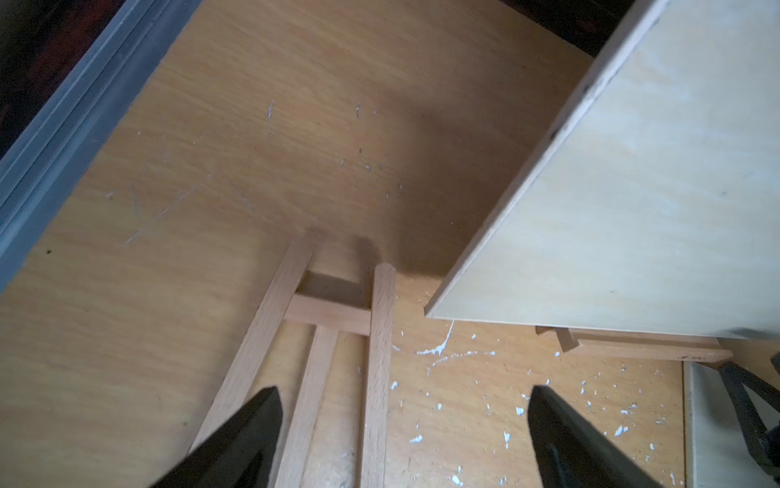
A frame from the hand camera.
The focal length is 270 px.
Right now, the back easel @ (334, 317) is 12 centimeters from the gripper tips.
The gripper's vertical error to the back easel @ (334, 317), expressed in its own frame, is 5 centimeters down.
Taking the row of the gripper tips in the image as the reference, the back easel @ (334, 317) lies above it.
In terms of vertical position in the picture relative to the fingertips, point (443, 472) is further down.
